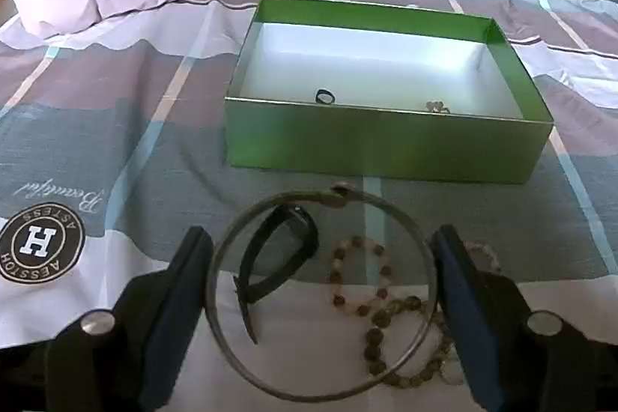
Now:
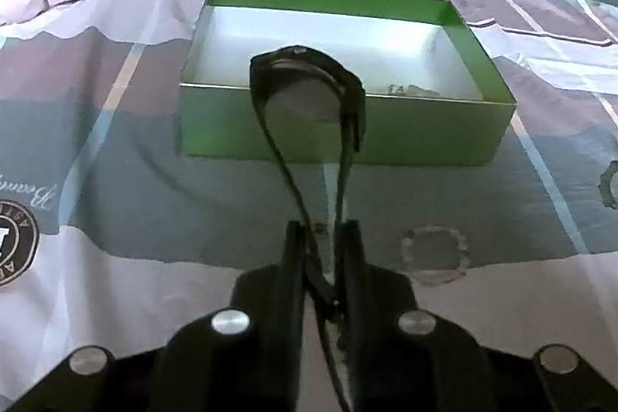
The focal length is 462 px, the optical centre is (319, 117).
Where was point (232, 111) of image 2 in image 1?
[277, 125]
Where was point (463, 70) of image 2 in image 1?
[504, 88]
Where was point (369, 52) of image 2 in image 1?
[414, 68]
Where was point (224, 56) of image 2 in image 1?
[271, 71]
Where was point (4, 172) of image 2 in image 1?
[53, 176]
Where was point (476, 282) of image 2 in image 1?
hidden
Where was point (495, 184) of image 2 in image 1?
[531, 203]
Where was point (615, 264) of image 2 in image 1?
out of view
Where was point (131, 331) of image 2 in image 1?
hidden
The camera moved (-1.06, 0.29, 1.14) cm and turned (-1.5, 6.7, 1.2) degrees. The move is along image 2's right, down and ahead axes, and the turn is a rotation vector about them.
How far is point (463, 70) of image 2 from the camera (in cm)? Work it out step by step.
Same point in image 1: (504, 88)
Lens distortion: too large to triangulate
Estimated depth ≈ 46.5 cm
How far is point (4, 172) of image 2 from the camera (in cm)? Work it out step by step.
Same point in image 1: (53, 176)
Lens distortion: too large to triangulate
Estimated depth ≈ 32.0 cm
